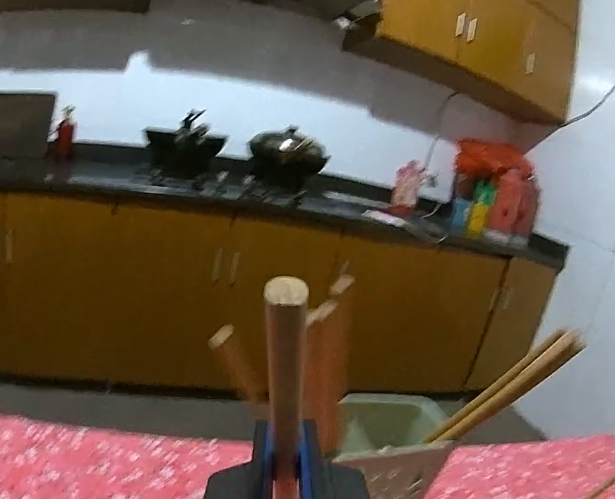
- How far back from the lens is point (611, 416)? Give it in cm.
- Its depth is about 142.5 centimeters.
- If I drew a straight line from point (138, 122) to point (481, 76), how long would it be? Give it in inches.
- It's about 58.6 inches.
